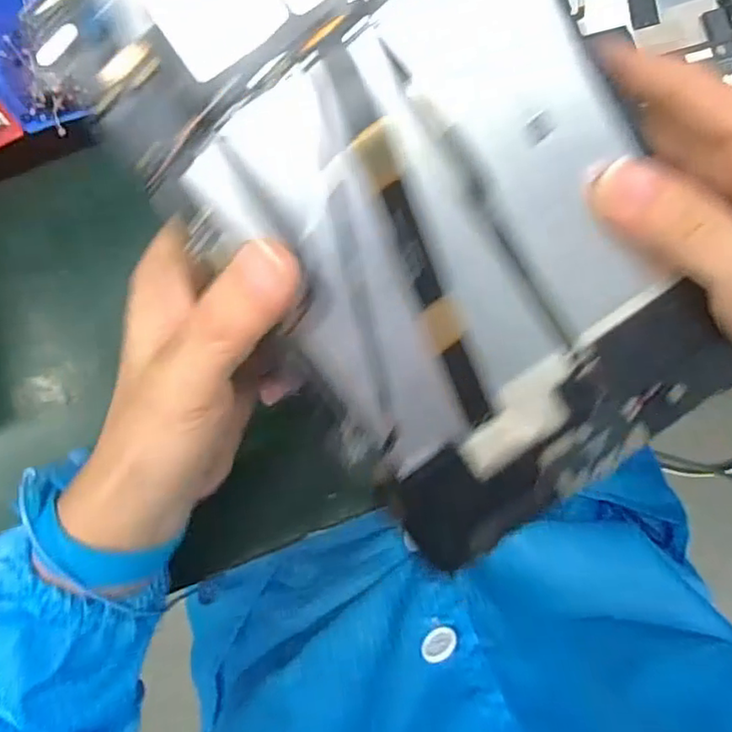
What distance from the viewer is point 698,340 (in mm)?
222

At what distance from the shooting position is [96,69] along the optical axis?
17.4 cm

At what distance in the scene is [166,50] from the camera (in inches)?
6.95

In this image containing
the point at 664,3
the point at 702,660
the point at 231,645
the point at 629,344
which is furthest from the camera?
the point at 231,645

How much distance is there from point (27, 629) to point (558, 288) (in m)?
0.233

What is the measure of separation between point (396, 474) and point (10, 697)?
0.526ft

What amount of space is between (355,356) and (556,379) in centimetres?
7.3

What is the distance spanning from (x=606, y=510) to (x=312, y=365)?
333mm

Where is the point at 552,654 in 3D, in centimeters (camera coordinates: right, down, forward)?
(9.6, 14.5, 34.2)

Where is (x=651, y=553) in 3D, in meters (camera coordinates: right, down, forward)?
(0.193, 0.123, 0.441)

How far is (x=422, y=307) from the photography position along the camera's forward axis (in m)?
0.211

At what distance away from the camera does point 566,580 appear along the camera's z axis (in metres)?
0.414

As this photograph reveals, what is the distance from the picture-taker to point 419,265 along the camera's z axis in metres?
0.205

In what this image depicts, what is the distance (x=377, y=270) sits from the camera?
0.204 meters

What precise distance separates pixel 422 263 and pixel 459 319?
2.5 centimetres

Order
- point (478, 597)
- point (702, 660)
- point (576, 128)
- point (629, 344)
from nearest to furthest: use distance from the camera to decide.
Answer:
point (576, 128), point (629, 344), point (702, 660), point (478, 597)

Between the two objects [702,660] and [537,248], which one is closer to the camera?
[537,248]

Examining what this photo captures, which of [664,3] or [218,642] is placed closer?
[664,3]

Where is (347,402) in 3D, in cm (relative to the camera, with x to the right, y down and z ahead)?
(-0.7, 1.1, 21.7)

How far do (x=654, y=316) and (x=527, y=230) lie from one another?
5.7 cm

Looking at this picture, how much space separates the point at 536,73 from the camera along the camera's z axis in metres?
0.192

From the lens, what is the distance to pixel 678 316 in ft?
0.722

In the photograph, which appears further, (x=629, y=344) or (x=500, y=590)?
(x=500, y=590)
